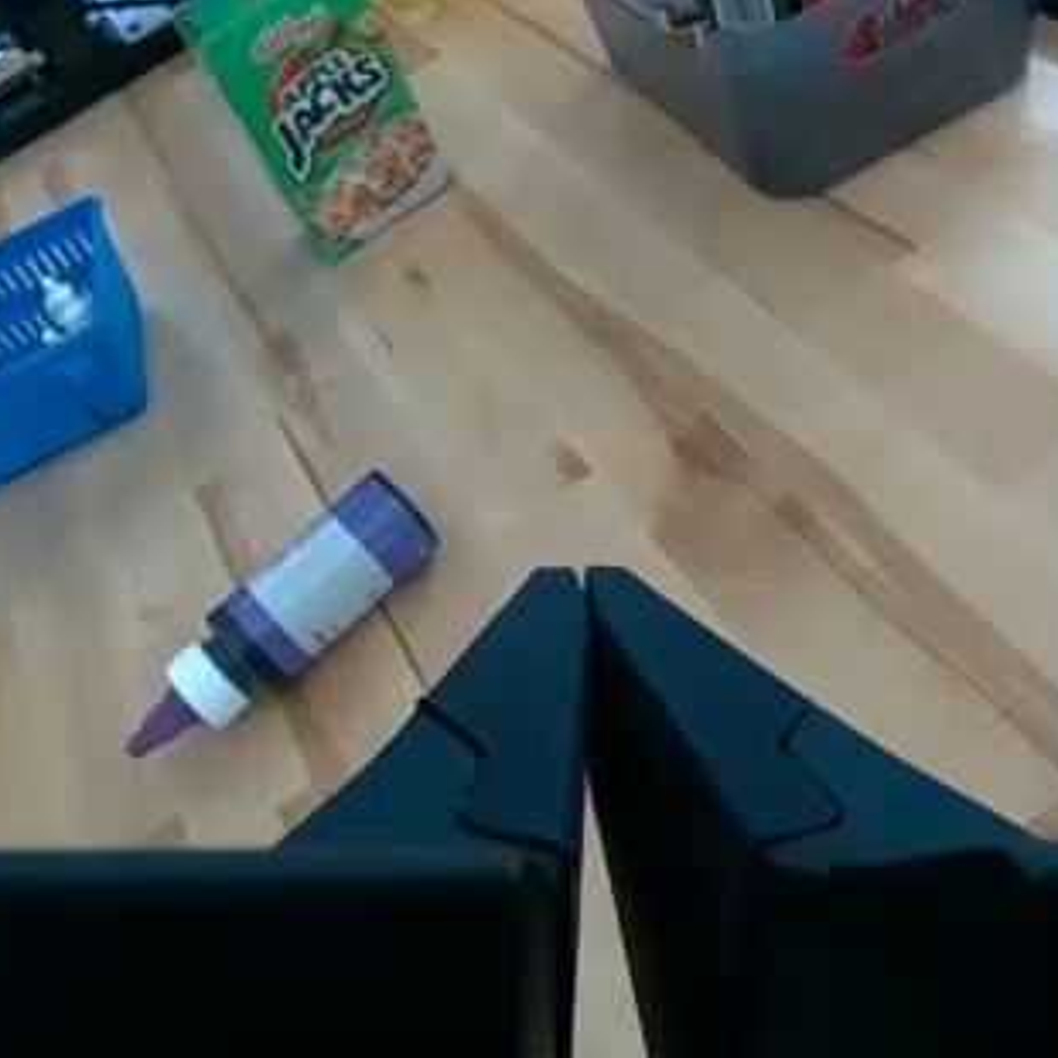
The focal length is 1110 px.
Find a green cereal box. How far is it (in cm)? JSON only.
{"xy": [284, 29], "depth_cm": 45.1}
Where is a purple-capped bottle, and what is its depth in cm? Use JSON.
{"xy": [360, 551], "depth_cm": 36.1}
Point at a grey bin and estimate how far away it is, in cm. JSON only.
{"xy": [800, 114], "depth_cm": 40.6}
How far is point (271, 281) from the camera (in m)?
0.532
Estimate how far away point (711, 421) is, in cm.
38.3
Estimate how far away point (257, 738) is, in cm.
36.4
